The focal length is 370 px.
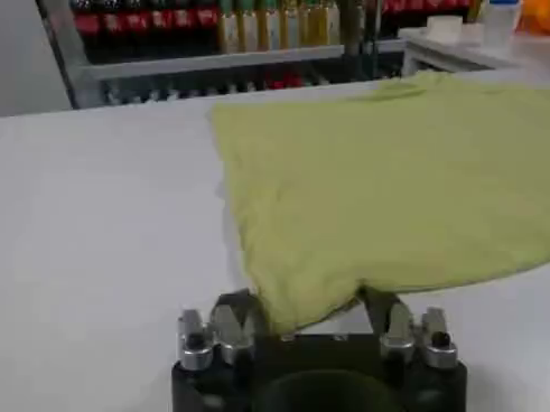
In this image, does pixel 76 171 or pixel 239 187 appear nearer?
pixel 239 187

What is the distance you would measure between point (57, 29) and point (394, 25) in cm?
112.6

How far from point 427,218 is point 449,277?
2.71 inches

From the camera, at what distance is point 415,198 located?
1.097 feet

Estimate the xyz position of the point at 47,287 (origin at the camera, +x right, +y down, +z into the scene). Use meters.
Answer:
(-0.161, 0.058, 0.264)

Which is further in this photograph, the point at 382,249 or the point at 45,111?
the point at 45,111

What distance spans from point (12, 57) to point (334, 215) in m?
1.88

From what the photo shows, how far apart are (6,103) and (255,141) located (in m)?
1.79

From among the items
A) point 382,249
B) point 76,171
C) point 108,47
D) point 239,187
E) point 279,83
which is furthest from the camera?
point 279,83

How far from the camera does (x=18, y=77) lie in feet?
5.47

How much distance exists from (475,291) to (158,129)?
17.21 inches

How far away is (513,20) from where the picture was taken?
2.987 feet

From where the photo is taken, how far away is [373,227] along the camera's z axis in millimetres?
300

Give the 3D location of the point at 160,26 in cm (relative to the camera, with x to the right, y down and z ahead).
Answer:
(-36.4, -57.5, 119.4)

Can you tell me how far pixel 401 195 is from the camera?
33.9 centimetres

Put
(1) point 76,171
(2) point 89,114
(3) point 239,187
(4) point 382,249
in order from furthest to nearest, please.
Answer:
(2) point 89,114
(1) point 76,171
(3) point 239,187
(4) point 382,249

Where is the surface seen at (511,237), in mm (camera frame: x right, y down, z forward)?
(184, 25, 280)

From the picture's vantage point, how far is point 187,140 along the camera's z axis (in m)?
0.48

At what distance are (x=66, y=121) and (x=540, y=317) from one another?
0.62 m

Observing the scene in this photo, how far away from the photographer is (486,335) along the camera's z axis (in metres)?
0.21

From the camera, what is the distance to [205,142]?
0.47 meters

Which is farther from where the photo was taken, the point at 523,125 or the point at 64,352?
the point at 523,125

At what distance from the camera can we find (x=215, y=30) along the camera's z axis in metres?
1.25
